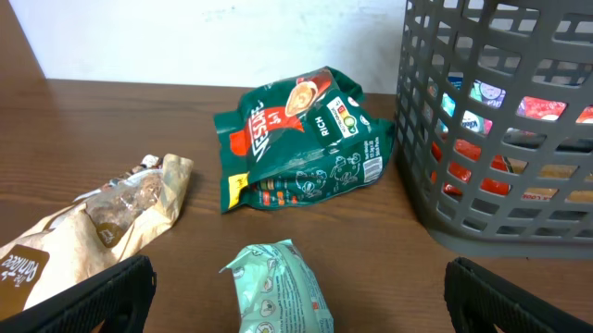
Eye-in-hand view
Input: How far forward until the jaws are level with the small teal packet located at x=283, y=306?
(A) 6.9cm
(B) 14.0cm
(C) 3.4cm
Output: A
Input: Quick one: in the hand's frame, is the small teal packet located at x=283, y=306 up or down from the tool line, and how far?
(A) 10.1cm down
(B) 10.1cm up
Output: A
